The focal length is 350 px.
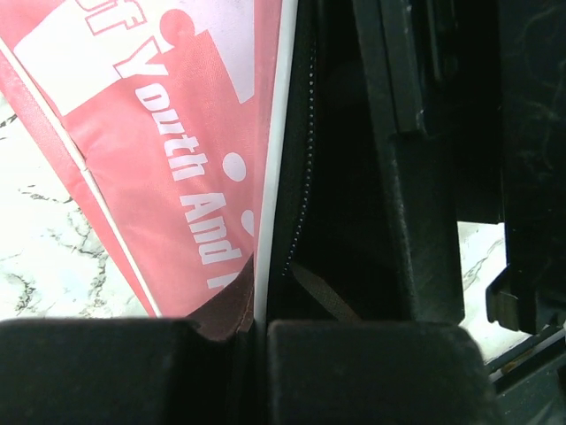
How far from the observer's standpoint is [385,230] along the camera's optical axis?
0.091 m

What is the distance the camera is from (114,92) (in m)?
0.152

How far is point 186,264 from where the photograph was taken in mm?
177

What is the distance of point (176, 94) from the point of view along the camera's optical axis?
155 mm

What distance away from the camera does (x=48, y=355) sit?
0.105 ft

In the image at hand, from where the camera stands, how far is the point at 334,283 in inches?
4.41

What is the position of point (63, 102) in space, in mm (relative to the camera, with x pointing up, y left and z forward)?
(50, 98, 151)

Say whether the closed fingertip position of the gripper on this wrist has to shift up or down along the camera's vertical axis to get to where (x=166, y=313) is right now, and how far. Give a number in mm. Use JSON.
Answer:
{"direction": "down", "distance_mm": 33}

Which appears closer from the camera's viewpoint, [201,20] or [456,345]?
[456,345]

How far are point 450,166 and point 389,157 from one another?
0.018m

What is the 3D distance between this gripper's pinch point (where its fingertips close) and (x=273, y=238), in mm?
56

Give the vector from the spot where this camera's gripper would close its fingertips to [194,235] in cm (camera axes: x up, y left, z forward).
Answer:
(1.0, 3.9, 2.4)

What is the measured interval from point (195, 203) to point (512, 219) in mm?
135

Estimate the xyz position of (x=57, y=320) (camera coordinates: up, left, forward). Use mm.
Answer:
(-11, 23, 35)

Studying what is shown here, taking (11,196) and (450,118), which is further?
(11,196)

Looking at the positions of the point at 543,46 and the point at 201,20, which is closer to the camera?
the point at 543,46

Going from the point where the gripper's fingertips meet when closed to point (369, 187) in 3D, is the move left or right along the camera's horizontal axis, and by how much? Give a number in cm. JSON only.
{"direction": "right", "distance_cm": 2.8}

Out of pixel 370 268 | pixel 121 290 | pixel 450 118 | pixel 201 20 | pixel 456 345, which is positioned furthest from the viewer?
pixel 121 290

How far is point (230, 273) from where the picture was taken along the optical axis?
177 mm

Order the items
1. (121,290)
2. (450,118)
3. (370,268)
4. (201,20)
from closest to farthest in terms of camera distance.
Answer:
1. (450,118)
2. (370,268)
3. (201,20)
4. (121,290)

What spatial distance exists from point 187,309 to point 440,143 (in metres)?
0.154

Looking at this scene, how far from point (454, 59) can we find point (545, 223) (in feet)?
0.110

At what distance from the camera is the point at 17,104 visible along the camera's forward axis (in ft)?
0.486

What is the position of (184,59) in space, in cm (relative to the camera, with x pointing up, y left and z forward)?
(6.9, 4.4, 15.1)

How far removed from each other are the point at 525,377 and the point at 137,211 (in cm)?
30.4

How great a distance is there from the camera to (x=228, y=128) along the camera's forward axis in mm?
159

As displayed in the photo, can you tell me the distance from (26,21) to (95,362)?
0.550ft
